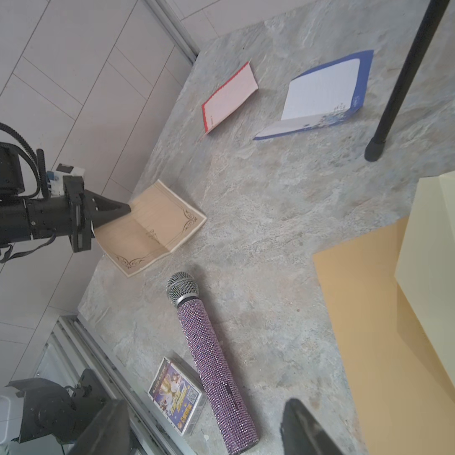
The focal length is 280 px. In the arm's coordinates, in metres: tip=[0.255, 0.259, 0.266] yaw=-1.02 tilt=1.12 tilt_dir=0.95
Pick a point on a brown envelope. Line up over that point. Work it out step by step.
Brown envelope: at (428, 446)
Spot straight below the gripper: (370, 419)
Error right in the picture: about 0.040 m
Error up in the picture: about -0.019 m
Picture right, in the arm's axes = (cos(yaw), sin(yaw)) = (cos(-1.02), sin(-1.02)) = (0.523, -0.852)
Picture up, in the arm's axes = (-sin(yaw), cos(yaw)) = (0.852, 0.523)
Move = error right * picture right + error up * picture up = 0.040 * (0.523, -0.852) + (-0.019) * (0.852, 0.523) = (0.005, -0.044) m
Target = tip + move = (0.255, 0.259) + (0.005, -0.044) = (0.260, 0.215) m
Distance to move = sqrt(0.005^2 + (-0.044)^2) = 0.044 m
Lined up before moving (within 0.02 m)? 0.044 >= 0.02, so no
